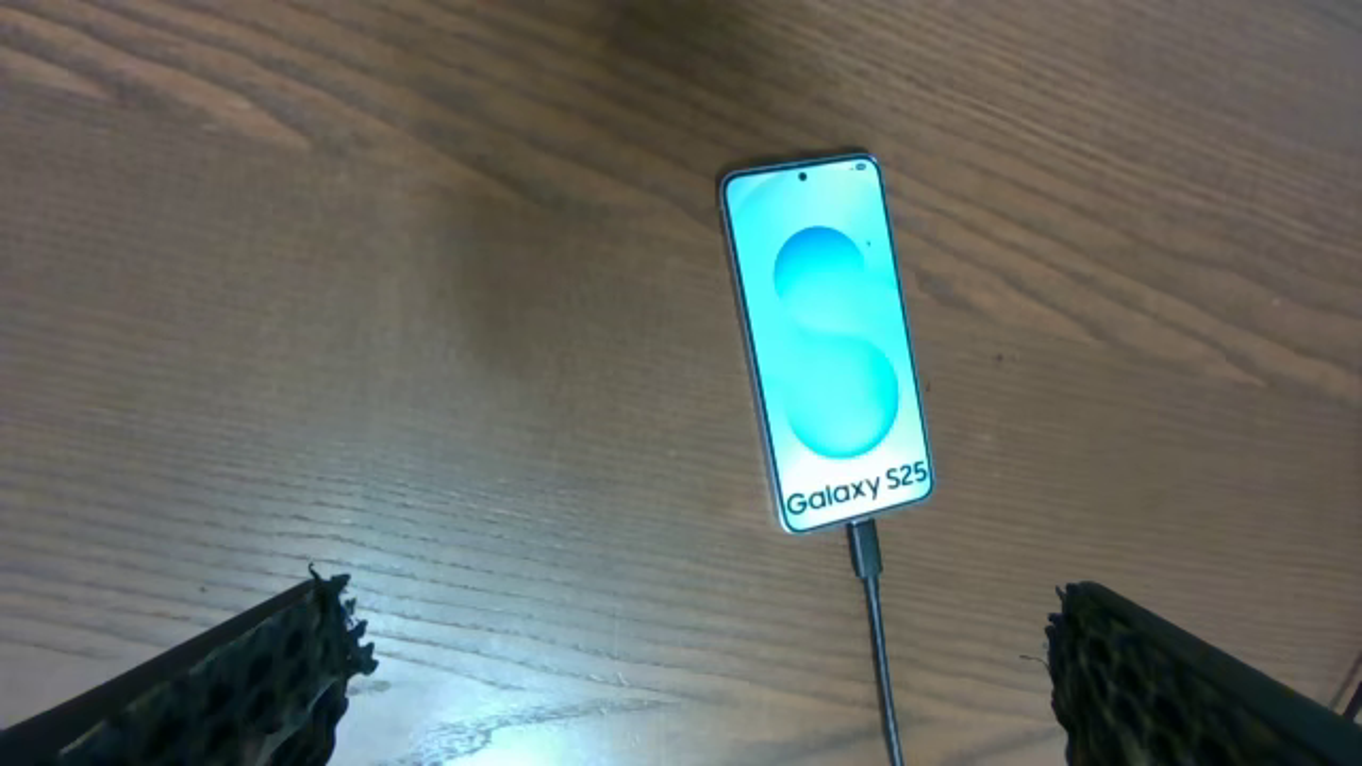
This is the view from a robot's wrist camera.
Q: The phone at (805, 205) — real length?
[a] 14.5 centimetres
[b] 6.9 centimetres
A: a
